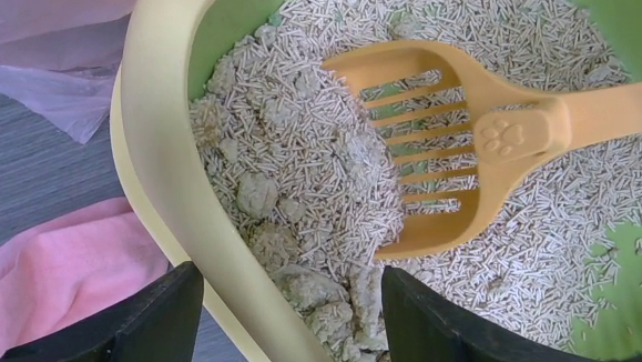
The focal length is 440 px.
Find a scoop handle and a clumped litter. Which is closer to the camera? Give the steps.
Scoop handle: pixel (603, 114), depth: about 15.7 cm
Clumped litter: pixel (303, 176), depth: about 22.7 cm
Compare the depths: 15.7 < 22.7
Answer: scoop handle
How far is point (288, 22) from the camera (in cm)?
22.1
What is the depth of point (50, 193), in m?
0.248
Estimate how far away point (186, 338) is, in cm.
12.7
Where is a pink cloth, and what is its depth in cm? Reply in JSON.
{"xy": [83, 260], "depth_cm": 23.0}
